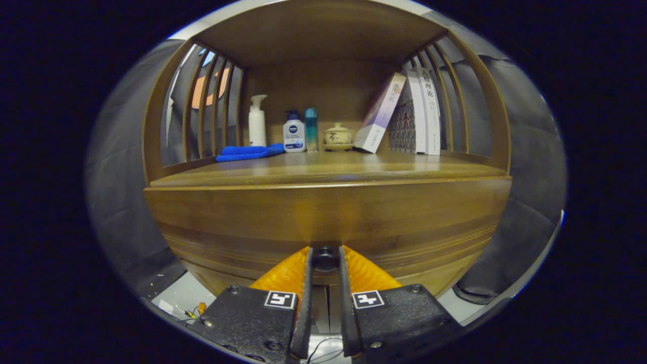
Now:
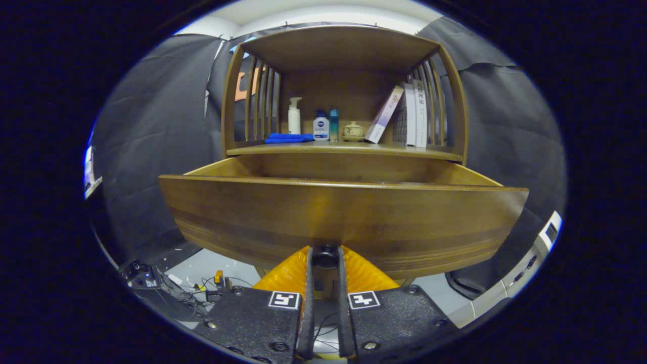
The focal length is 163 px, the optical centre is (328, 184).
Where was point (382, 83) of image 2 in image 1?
[372, 74]
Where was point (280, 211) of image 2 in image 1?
moved
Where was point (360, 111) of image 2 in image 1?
[346, 109]
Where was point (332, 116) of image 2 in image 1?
[309, 117]
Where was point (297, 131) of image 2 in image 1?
[261, 141]
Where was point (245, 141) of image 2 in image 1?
[186, 163]
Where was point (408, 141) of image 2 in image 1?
[418, 148]
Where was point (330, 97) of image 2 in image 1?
[306, 94]
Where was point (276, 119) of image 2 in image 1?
[235, 128]
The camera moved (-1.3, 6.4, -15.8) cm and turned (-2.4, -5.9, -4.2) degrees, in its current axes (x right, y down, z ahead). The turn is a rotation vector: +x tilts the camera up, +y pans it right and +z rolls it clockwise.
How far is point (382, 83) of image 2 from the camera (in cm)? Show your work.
Match in image 1: (372, 74)
Lens distortion: too large to triangulate
Estimated depth ≈ 51.3 cm
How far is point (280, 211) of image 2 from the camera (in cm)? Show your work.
Match in image 1: it moved, so can't triangulate
Estimated depth ≈ 13.9 cm
